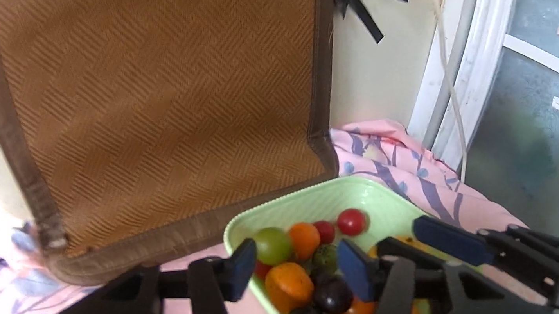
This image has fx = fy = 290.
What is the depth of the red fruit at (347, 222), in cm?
30.0
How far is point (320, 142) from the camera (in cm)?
40.0
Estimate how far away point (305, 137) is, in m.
0.389
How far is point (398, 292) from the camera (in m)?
0.077
